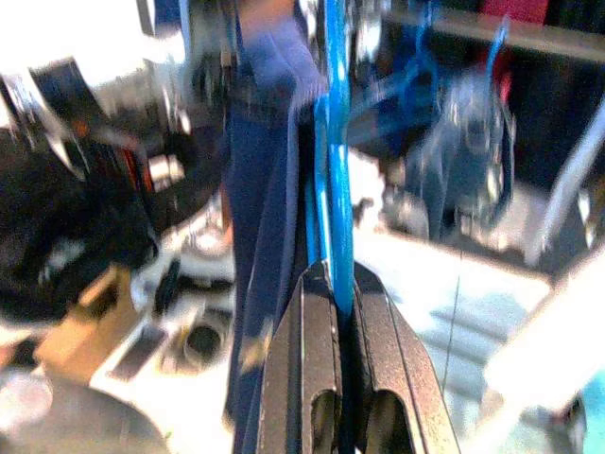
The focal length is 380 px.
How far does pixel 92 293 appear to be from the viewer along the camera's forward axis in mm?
857

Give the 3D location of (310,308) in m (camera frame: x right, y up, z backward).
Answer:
(0.001, -0.017, -0.075)

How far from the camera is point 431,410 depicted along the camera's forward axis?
60 millimetres

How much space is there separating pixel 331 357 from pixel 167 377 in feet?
3.149

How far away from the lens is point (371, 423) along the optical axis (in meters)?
0.065

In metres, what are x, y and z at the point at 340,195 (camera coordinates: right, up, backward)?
(0.008, 0.005, -0.078)

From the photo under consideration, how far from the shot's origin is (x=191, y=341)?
3.037 ft

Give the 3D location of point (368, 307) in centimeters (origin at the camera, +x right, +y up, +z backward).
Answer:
(1.3, -1.7, -7.6)

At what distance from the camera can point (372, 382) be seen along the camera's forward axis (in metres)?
0.064

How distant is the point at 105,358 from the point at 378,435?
3.274 feet

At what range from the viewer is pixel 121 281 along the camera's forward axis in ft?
2.903

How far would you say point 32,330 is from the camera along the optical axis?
91.8cm

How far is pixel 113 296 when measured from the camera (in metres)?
0.879

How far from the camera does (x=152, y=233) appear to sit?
1011mm

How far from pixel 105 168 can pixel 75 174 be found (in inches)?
3.08

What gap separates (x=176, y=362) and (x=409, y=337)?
0.956 m

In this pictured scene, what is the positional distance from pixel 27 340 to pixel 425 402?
1.109 meters
